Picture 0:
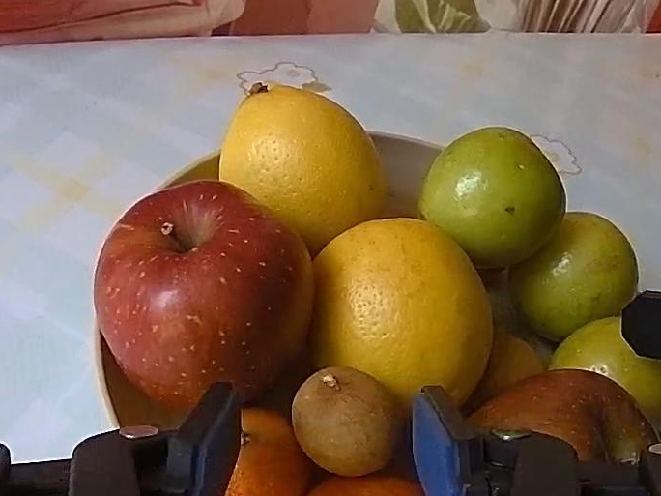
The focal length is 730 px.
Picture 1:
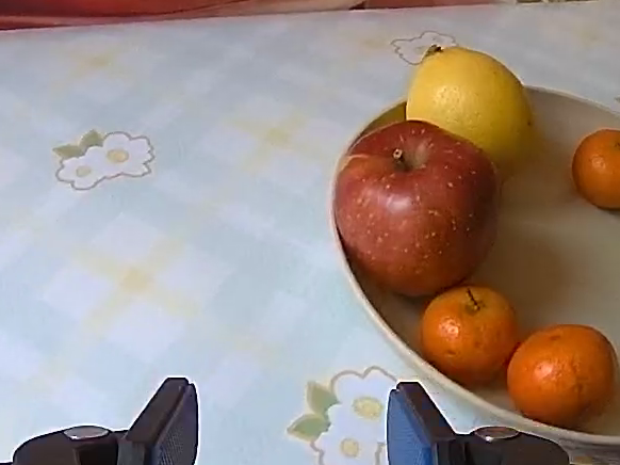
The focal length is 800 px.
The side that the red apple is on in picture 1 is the right.
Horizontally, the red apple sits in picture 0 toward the left.
